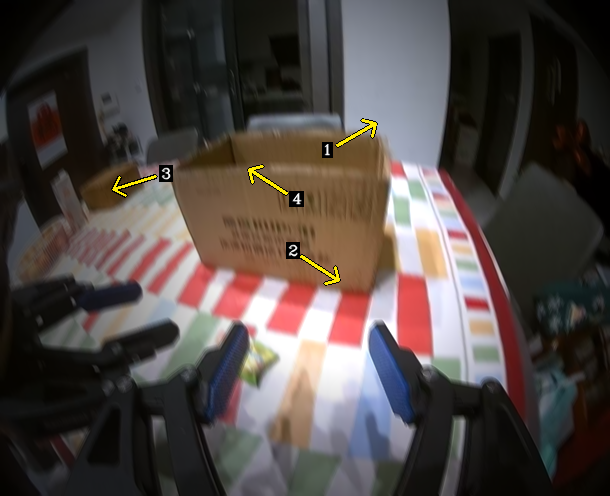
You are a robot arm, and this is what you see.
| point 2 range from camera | 27 cm |
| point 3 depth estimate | 51 cm |
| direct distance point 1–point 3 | 132 cm |
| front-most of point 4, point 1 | point 4 |
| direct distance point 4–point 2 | 15 cm |
